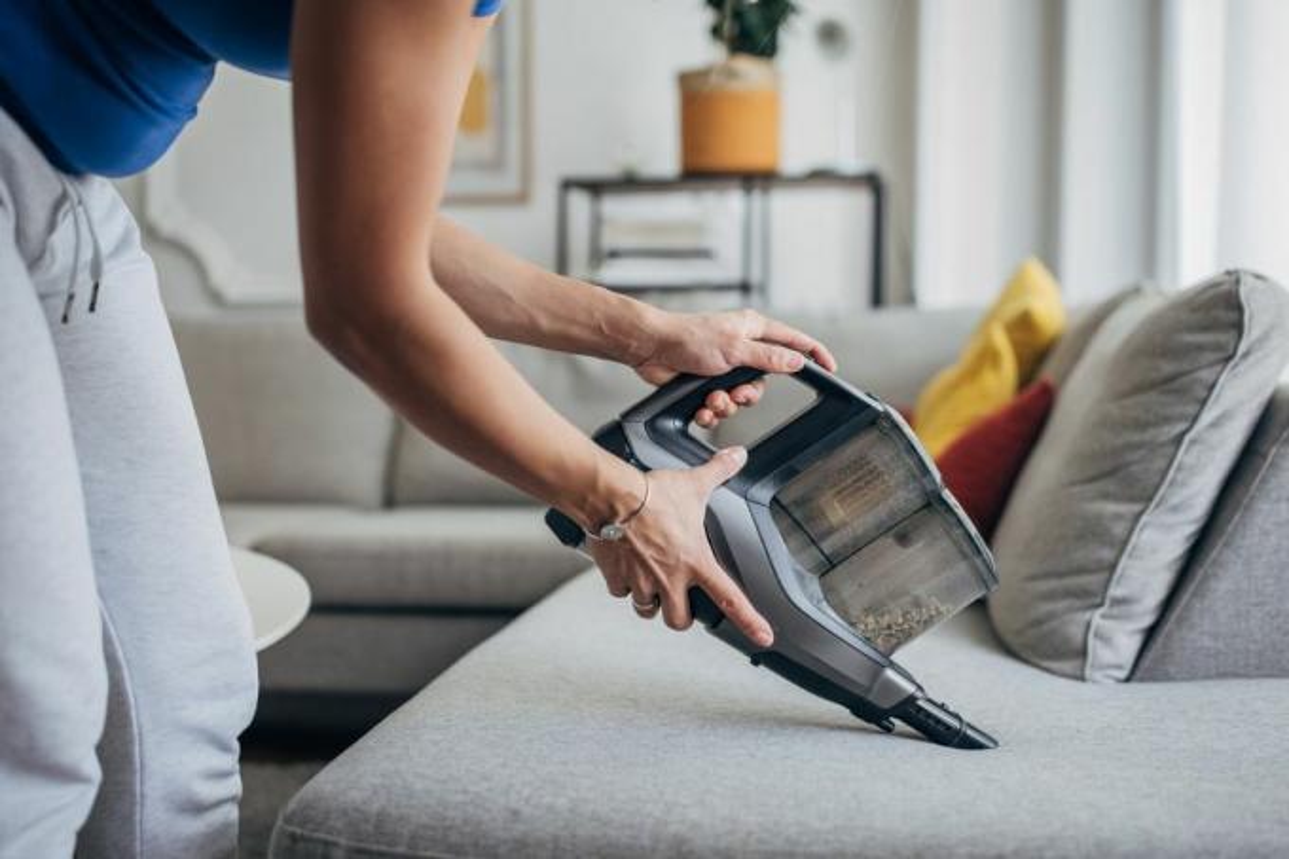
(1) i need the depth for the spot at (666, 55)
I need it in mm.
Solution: About 3778 millimetres.
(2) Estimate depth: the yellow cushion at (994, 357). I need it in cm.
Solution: It's about 256.3 centimetres away.
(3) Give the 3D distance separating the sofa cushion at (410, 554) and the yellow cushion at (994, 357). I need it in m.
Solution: About 0.795 metres.
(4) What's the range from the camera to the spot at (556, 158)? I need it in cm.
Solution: I'd say 383.9 centimetres.
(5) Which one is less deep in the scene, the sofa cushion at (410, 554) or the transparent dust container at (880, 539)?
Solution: The transparent dust container is nearer.
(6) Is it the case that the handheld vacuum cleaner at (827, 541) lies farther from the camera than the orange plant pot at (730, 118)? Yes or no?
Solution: no
